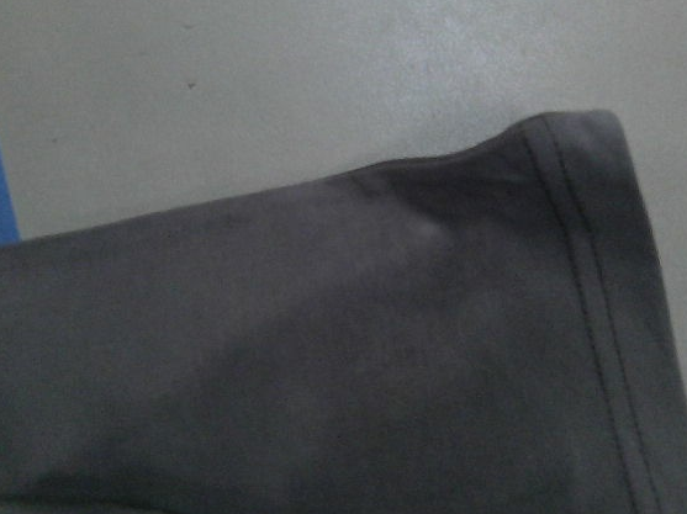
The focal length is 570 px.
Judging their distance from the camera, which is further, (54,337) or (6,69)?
(6,69)

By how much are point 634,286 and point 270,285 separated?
0.348 feet

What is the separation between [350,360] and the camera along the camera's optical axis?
6.66 inches

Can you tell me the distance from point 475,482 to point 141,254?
0.122 meters

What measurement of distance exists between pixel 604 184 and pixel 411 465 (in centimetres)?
9.7

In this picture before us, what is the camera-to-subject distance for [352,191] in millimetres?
177

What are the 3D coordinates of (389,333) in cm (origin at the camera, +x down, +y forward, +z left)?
(2.3, 17.0, -1.4)

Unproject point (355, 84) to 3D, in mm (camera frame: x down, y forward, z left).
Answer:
(-56, 187, -4)

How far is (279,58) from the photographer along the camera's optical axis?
0.191 metres

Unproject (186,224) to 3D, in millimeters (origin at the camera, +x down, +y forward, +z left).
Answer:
(-10, 181, 49)

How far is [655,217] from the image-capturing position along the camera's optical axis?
0.563 ft

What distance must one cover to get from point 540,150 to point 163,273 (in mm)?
119

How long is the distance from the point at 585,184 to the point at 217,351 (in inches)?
4.63

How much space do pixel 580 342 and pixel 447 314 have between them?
3.8 cm

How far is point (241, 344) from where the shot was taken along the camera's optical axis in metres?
0.171

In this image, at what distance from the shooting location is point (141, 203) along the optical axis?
187 millimetres

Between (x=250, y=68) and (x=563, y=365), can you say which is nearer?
(x=563, y=365)

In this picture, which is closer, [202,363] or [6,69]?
[202,363]

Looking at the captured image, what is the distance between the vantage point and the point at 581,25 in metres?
0.183

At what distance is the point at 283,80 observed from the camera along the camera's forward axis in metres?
0.189

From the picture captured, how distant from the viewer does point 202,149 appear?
0.617 ft
